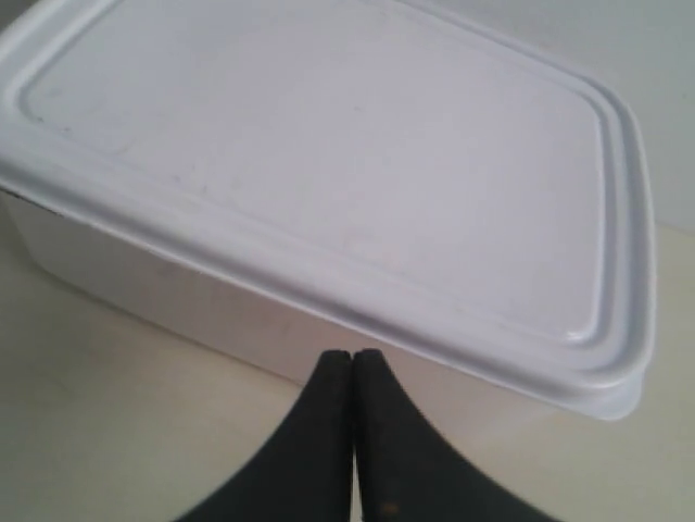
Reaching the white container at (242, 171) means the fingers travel 31 millimeters left, 37 millimeters up and 54 millimeters forward.
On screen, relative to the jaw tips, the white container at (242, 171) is higher.
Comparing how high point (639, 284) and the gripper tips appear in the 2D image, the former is higher.
